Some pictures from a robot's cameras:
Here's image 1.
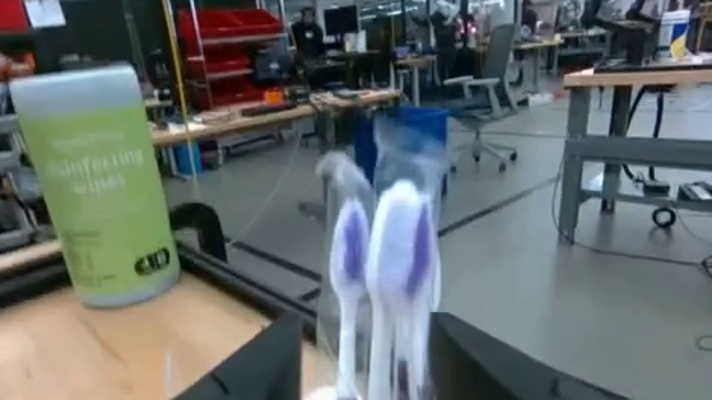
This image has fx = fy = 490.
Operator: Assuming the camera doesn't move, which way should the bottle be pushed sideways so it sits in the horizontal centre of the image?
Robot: right
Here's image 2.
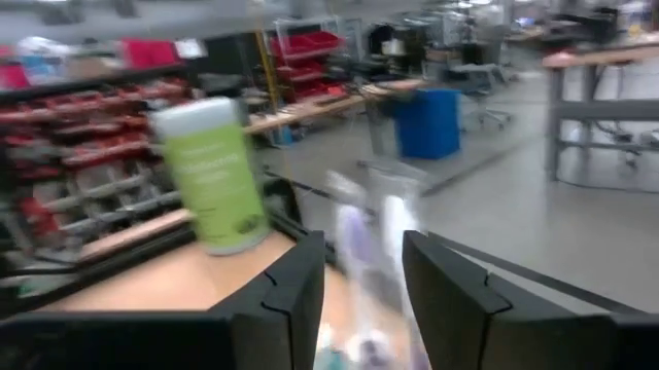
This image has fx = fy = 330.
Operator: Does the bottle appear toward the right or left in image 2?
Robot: left
